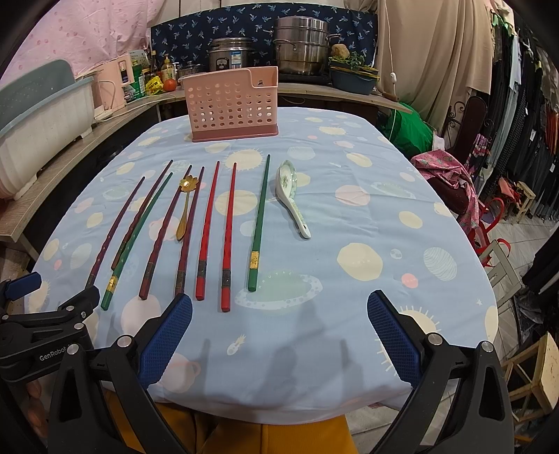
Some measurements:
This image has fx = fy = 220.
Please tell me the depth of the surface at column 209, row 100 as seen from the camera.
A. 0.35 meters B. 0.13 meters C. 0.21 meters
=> A. 0.35 meters
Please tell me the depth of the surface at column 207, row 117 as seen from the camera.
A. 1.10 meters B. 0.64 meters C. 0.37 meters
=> C. 0.37 meters
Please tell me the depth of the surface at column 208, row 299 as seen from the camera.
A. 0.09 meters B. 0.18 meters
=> B. 0.18 meters
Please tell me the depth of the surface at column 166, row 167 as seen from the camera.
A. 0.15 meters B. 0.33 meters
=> B. 0.33 meters
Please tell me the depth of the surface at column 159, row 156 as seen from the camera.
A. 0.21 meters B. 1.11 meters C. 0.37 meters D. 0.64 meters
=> C. 0.37 meters
